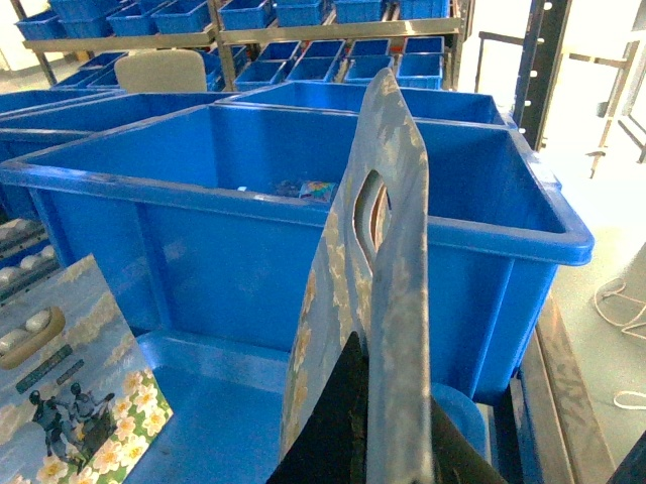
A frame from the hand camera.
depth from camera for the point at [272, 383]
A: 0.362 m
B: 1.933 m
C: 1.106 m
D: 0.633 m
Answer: A: 0.362 m
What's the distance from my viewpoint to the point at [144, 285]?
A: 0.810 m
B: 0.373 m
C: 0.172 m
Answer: B: 0.373 m
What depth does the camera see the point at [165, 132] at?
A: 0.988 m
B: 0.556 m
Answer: B: 0.556 m
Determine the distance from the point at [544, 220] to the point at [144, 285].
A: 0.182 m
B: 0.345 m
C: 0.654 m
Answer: B: 0.345 m
